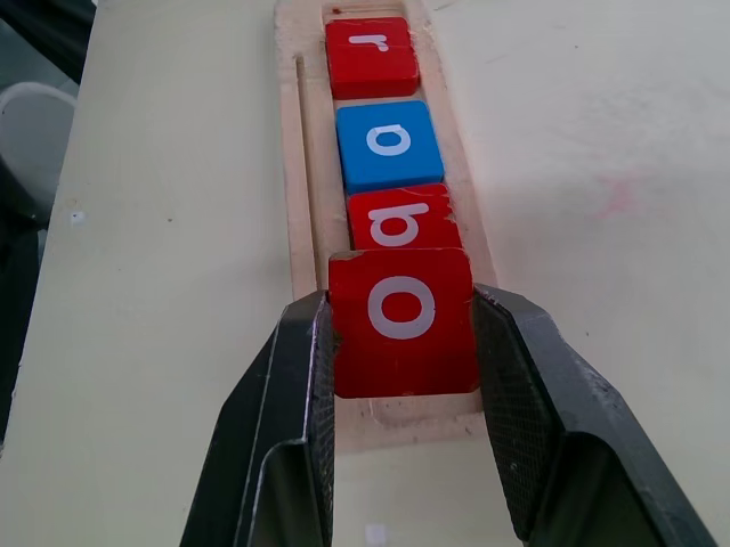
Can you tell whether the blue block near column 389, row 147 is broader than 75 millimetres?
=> no
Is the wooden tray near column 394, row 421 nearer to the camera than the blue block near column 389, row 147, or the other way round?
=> wooden tray
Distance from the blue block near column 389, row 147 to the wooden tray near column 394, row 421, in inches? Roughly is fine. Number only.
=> 3
